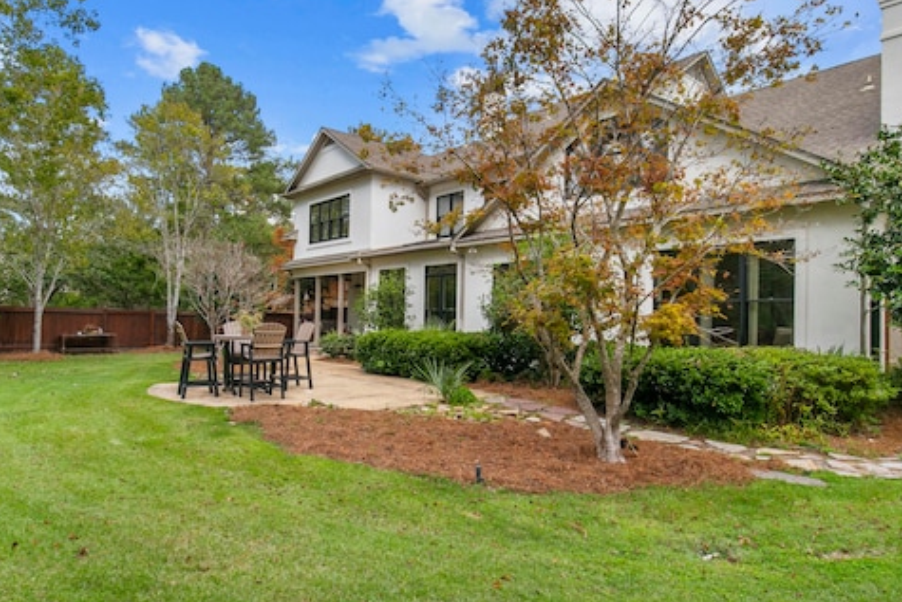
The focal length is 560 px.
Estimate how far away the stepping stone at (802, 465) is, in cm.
525.4
